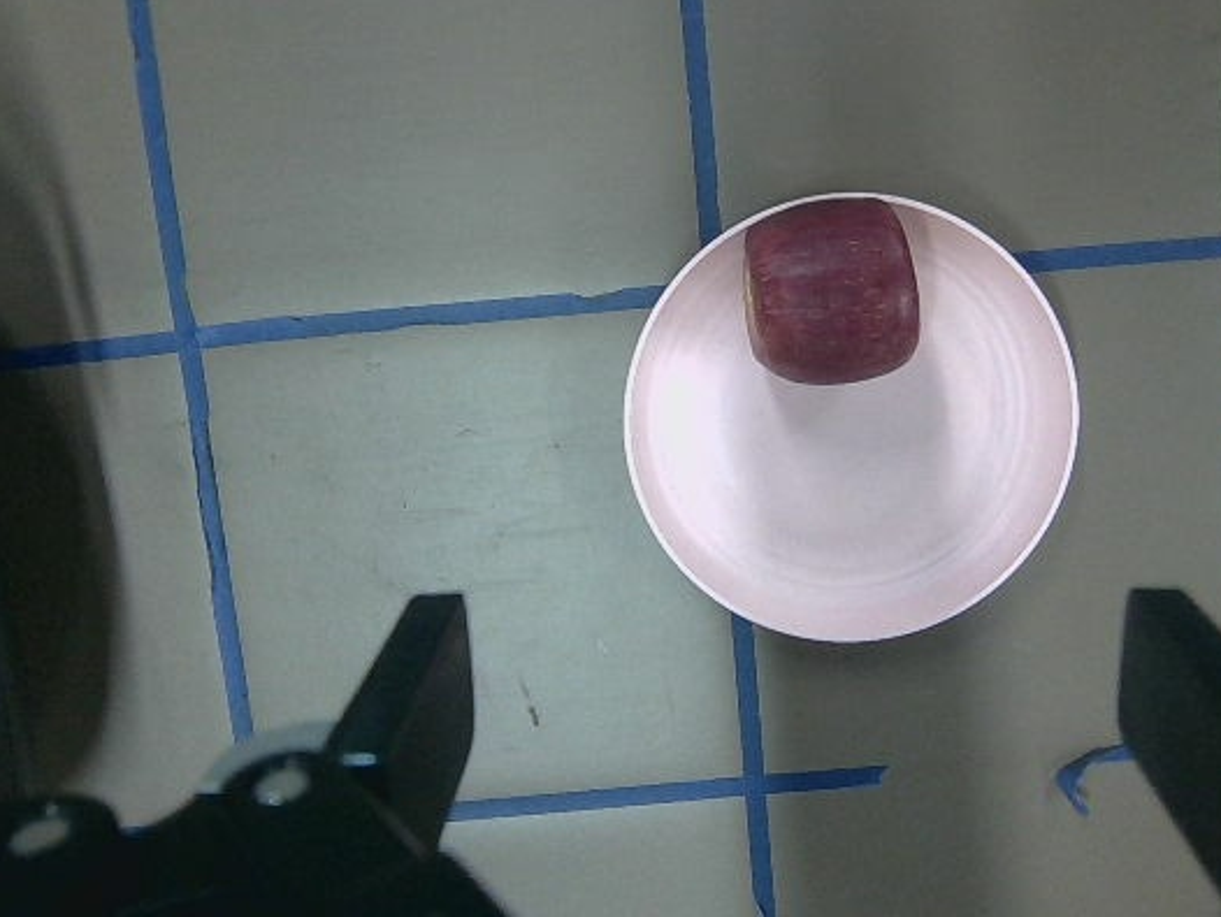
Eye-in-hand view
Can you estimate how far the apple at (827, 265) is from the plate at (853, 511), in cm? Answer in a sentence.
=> The distance from the plate at (853, 511) to the apple at (827, 265) is 14.1 cm.
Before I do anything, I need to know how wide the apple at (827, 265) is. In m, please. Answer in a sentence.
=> Measured across, the apple at (827, 265) comes to 0.066 m.
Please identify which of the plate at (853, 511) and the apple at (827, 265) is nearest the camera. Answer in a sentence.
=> In the comparison between the plate at (853, 511) and the apple at (827, 265), the closer to the camera is the apple.
